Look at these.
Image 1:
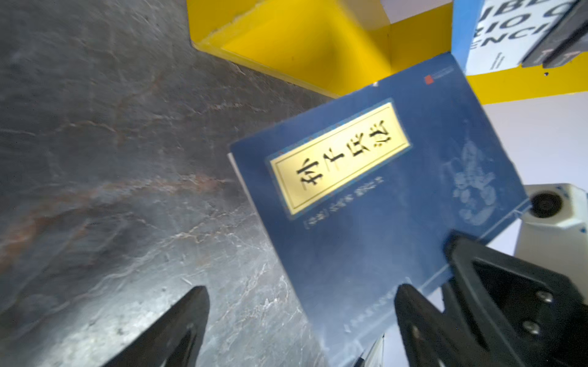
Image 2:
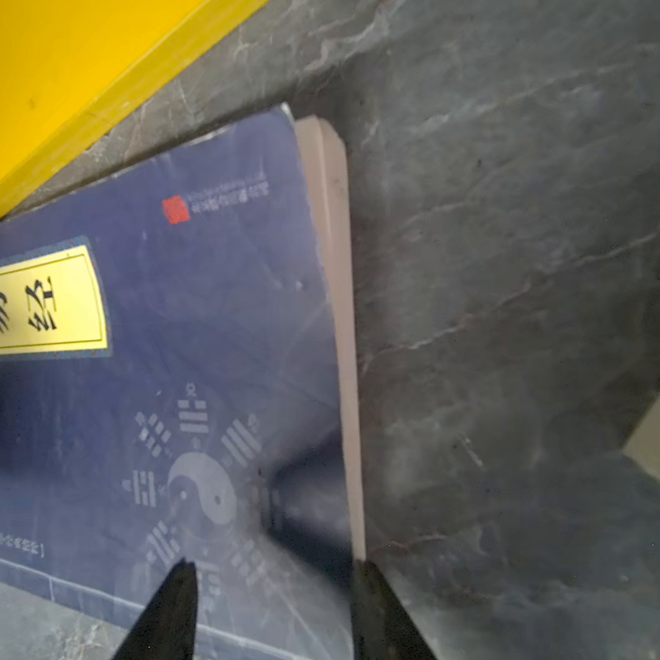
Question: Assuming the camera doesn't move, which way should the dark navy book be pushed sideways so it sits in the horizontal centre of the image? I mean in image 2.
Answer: Right.

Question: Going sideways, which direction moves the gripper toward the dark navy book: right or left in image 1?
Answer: Right.

